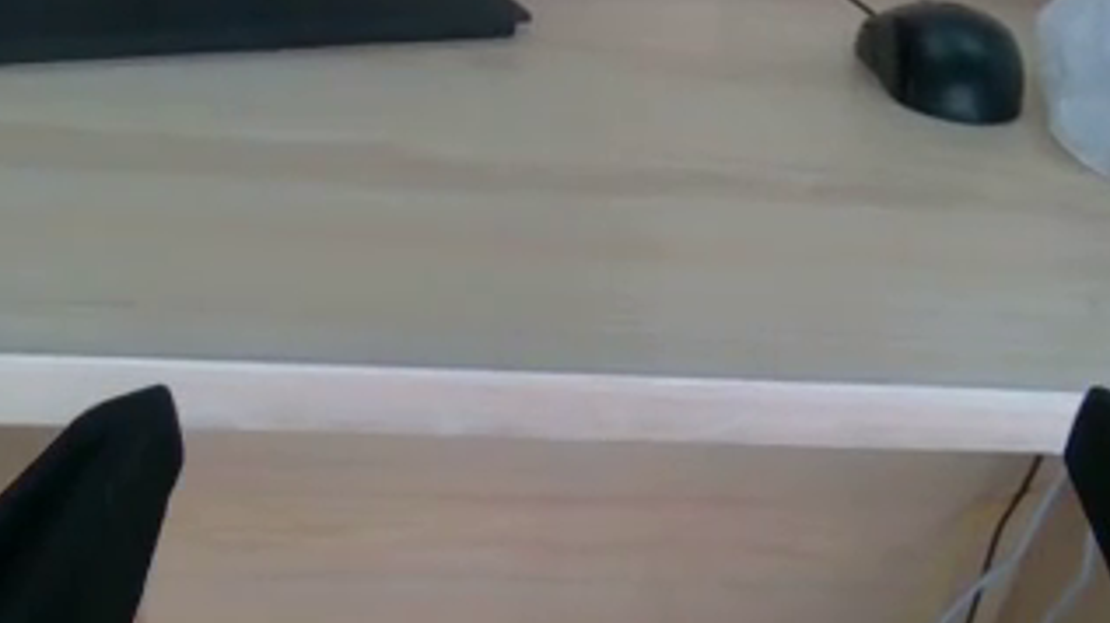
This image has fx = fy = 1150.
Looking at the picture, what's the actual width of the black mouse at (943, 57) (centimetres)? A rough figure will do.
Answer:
Roughly 7 centimetres.
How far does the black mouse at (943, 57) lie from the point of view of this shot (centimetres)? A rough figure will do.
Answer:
Roughly 43 centimetres.
